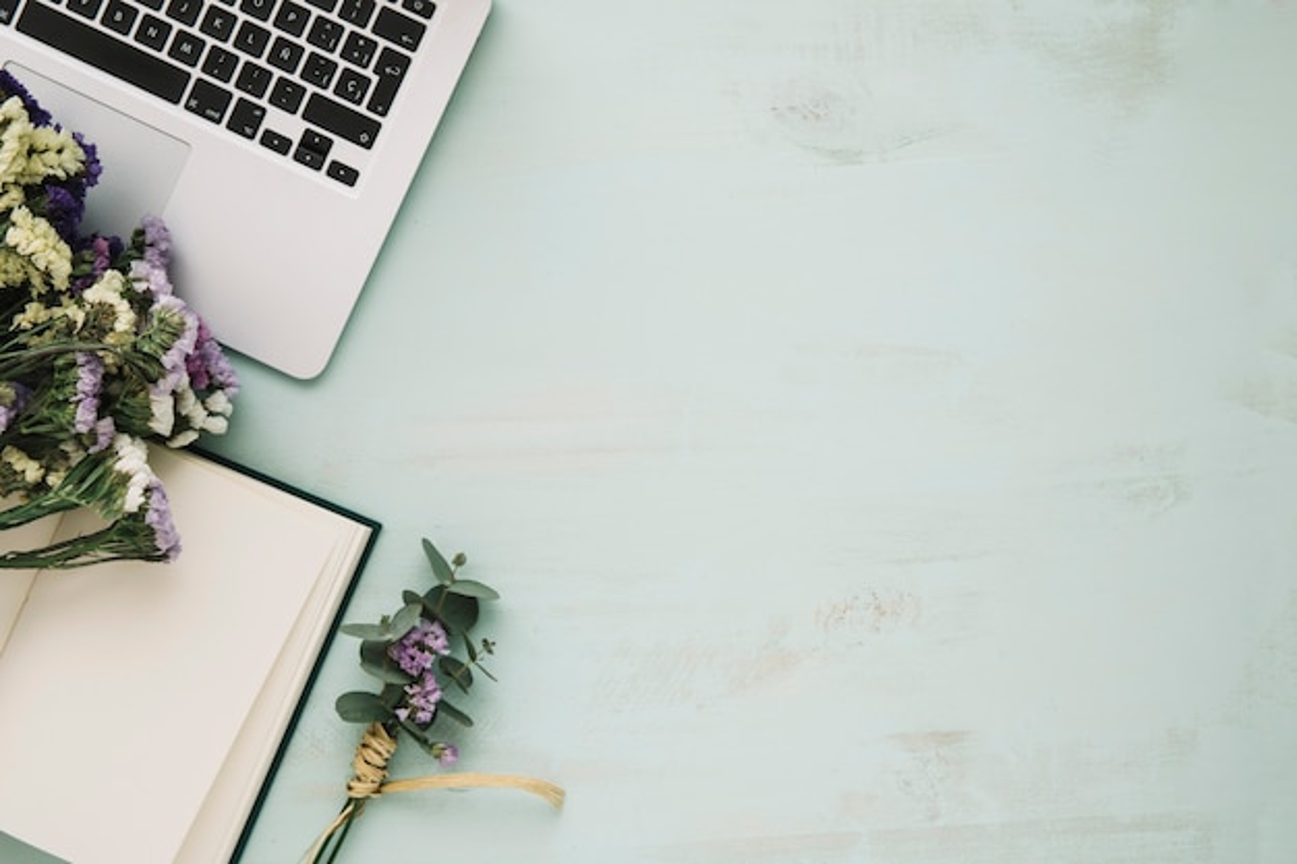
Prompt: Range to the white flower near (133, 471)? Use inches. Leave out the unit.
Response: 39.7

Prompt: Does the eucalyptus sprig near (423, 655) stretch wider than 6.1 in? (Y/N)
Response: N

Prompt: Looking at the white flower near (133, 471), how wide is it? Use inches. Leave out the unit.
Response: 0.7

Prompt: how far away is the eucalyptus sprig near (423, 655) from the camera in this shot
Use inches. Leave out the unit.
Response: 43.0

